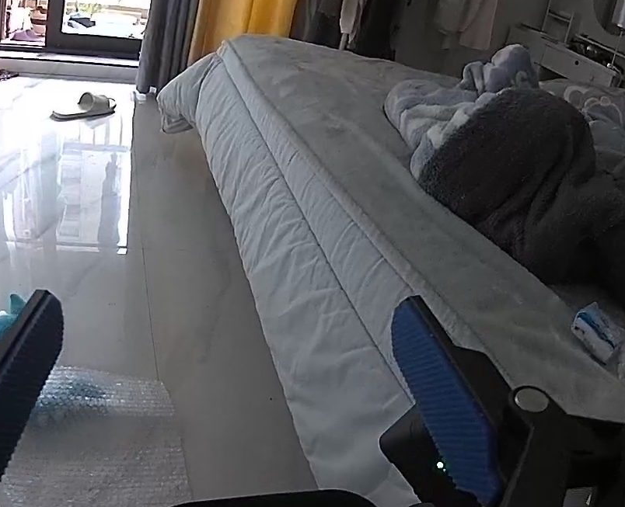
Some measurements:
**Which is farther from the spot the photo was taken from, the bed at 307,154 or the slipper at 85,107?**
the slipper

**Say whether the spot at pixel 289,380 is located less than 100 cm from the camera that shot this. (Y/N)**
Y

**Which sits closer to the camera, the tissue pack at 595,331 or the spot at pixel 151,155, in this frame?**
the tissue pack at 595,331

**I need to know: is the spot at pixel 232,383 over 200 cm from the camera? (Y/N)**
N

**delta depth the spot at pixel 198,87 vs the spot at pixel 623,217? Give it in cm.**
around 74.4 cm

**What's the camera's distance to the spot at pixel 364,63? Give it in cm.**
around 120.2 cm

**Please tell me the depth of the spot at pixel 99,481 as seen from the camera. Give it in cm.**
around 58.5 cm

